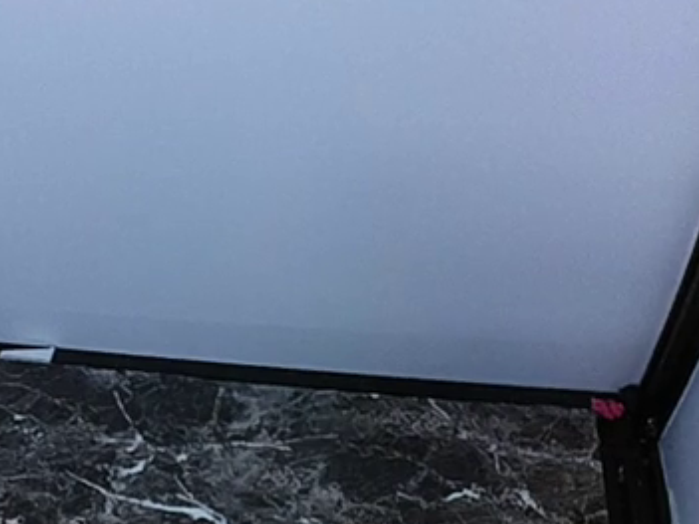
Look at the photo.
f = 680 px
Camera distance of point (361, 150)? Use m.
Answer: 0.470 meters, roughly.
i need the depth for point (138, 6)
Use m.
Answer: It's roughly 0.420 meters from the lens.
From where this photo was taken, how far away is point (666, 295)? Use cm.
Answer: Depth: 51.2 centimeters.
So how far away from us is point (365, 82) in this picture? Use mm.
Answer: 440 millimeters from the camera.
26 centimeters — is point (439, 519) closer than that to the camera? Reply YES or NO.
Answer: NO
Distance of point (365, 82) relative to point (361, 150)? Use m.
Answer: I get 0.051 meters.
